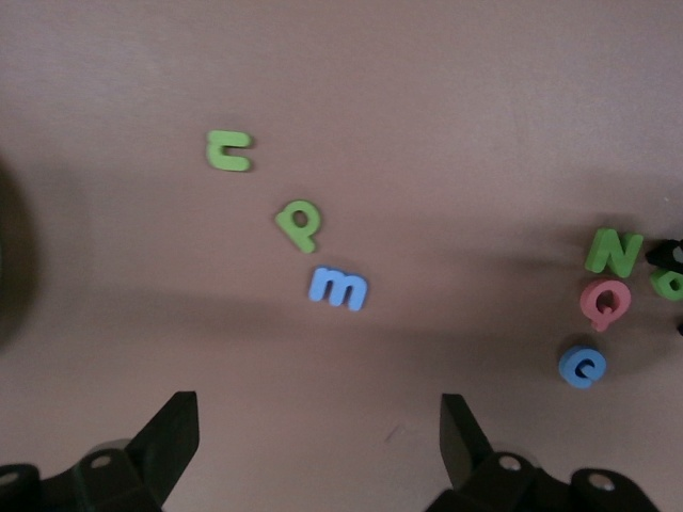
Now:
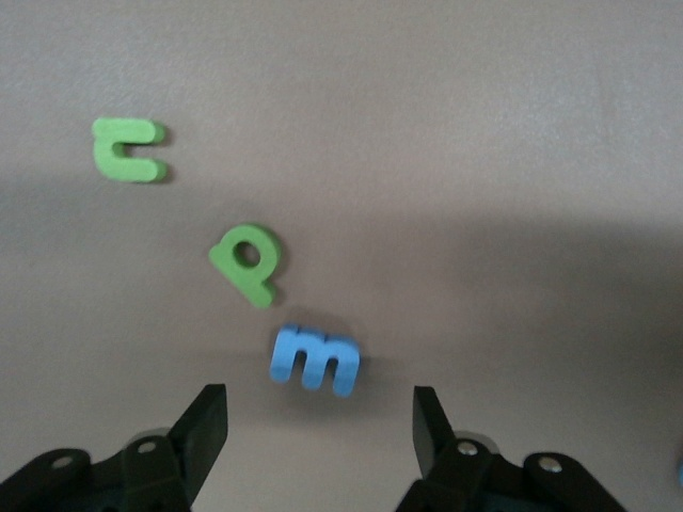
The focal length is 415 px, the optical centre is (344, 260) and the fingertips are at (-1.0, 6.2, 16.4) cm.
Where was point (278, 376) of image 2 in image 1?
[314, 296]
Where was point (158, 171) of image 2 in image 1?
[247, 164]
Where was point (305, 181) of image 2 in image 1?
[338, 175]
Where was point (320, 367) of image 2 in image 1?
[342, 291]
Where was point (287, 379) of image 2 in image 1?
[320, 298]
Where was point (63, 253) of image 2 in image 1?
[182, 215]
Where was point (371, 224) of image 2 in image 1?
[378, 203]
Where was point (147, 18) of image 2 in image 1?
[244, 68]
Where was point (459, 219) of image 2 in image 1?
[431, 202]
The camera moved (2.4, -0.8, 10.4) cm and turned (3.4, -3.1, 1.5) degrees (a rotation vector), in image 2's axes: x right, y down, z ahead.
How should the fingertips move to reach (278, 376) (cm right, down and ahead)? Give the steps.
Match in image 1: (314, 296)
Lens distortion: small
With the camera's turn undone = (314, 296) rotated by (-3.4, 3.1, -1.5) degrees = (338, 321)
Disparity in x = 338 - 278 = 60 px
Pixels from centre = 338 - 344 = -6 px
Depth = (focal length × move right - pixels from centre × move ahead) / disparity = (415 × 2.4 - (-6) × 10.4) / 60 = (996 - (-62.4)) / 60 = 1058.4 / 60 = 17.6 cm
Right of the camera = (x - centre x) × depth / focal length = (278 - 344) × 17.6 / 415 = -2.8 cm
Down from the camera = (y - centre y) × depth / focal length = (376 - 260) × 17.6 / 415 = 4.9 cm
Offset = (right, down, depth) - fingertips = (-2.8, 4.9, 17.6) - (-1.0, 6.2, 16.4) = (-1.8, -1.3, 1.2) cm
Would closing now pinch that exact spot? maybe
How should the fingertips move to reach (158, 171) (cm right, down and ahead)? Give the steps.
Match in image 1: (247, 164)
Lens distortion: small
With the camera's turn undone = (247, 164) rotated by (-3.4, 3.1, -1.5) degrees = (269, 193)
Disparity in x = 269 - 158 = 111 px
Pixels from centre = 269 - 344 = -75 px
Depth = (focal length × move right - pixels from centre × move ahead) / disparity = (415 × 2.4 - (-75) × 10.4) / 111 = (996 - (-780)) / 111 = 1776 / 111 = 16.0 cm
Right of the camera = (x - centre x) × depth / focal length = (158 - 344) × 16.0 / 415 = -7.2 cm
Down from the camera = (y - centre y) × depth / focal length = (171 - 260) × 16.0 / 415 = -3.4 cm
Offset = (right, down, depth) - fingertips = (-7.2, -3.4, 16.0) - (-1.0, 6.2, 16.4) = (-6.2, -9.6, -0.4) cm
Would closing now pinch that exact spot? no
